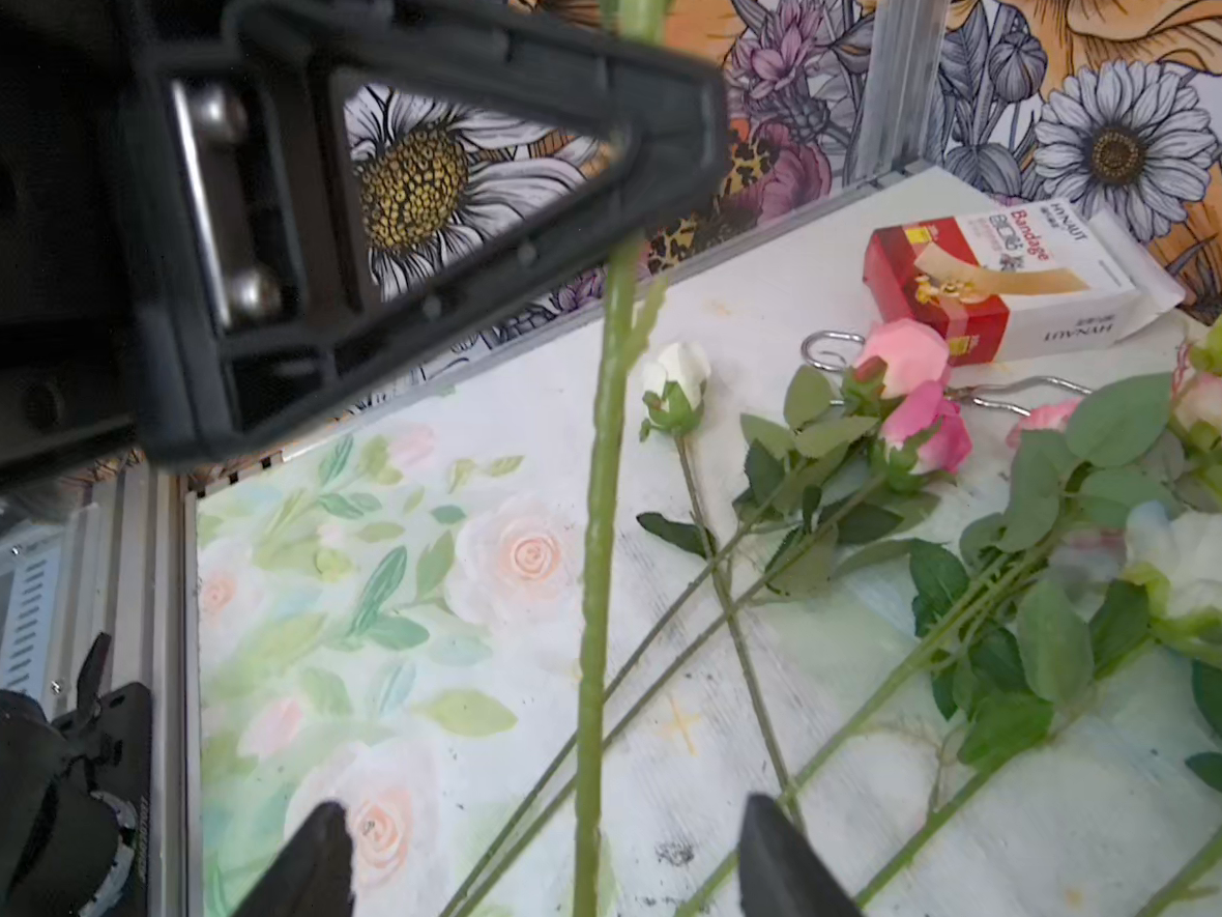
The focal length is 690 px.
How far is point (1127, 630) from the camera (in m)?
0.326
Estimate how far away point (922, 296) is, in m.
0.467
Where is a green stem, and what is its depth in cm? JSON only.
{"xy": [720, 571], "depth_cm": 42.7}
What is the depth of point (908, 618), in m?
0.387
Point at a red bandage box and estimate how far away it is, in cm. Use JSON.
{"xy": [1024, 282], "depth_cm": 46.0}
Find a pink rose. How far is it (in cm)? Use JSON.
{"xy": [913, 355], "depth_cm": 43.5}
